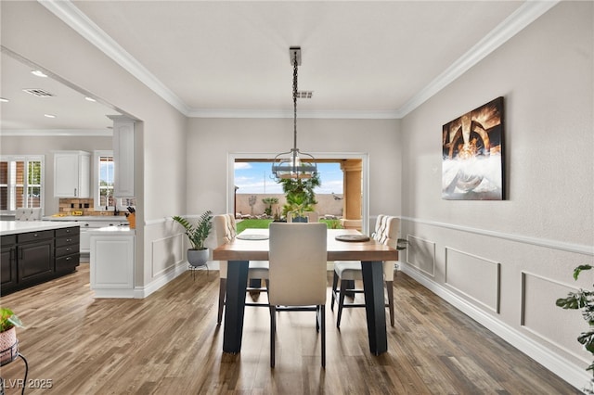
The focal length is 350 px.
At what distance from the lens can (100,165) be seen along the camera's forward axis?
727cm

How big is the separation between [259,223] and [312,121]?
15.3 ft

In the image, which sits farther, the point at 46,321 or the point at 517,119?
the point at 46,321

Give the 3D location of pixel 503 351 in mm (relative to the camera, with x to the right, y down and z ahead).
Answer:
(1632, 1221, 2730)

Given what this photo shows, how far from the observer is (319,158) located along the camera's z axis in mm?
5984

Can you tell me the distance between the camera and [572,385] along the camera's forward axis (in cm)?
224

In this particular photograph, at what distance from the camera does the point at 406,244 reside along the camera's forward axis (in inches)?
221

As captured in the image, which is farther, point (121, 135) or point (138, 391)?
point (121, 135)

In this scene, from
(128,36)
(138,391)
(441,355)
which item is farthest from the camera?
(128,36)

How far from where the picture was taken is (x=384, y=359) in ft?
8.59

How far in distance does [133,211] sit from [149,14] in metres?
2.53

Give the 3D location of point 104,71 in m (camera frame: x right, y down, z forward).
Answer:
(-1.87, -1.22, 3.36)

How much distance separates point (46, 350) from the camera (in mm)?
2744

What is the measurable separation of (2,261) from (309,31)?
4586 millimetres

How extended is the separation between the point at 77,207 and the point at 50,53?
5.72m

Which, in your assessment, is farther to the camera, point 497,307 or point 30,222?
point 30,222

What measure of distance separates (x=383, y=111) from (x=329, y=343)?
4181 millimetres

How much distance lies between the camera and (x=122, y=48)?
3.46m

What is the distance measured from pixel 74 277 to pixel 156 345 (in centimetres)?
339

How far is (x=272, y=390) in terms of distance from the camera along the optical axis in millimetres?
2176

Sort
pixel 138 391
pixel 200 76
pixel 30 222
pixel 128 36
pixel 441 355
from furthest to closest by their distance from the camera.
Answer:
pixel 30 222 → pixel 200 76 → pixel 128 36 → pixel 441 355 → pixel 138 391

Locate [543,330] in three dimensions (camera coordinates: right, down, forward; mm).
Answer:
(1809, 978, 2537)

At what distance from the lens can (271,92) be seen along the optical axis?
15.9 ft
